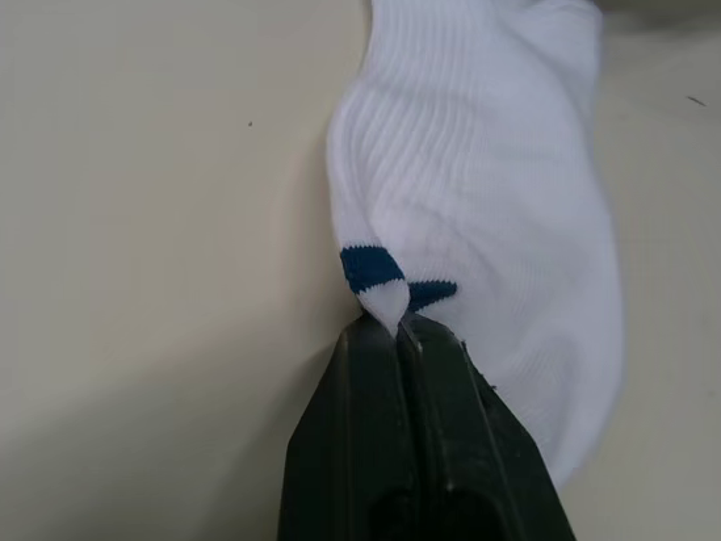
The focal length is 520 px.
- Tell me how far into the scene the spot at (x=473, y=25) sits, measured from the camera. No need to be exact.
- 0.16m.
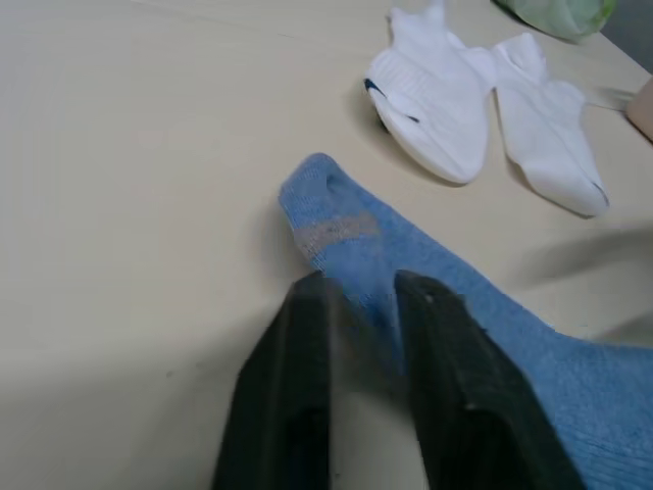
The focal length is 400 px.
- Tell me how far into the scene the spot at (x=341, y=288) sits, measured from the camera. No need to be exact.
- 0.11m.
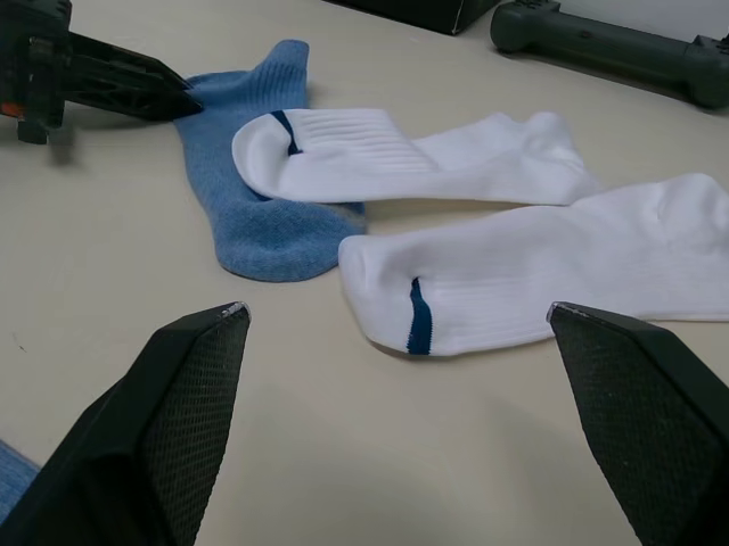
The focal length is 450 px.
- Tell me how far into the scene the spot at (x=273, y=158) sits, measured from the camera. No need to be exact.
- 0.23m.
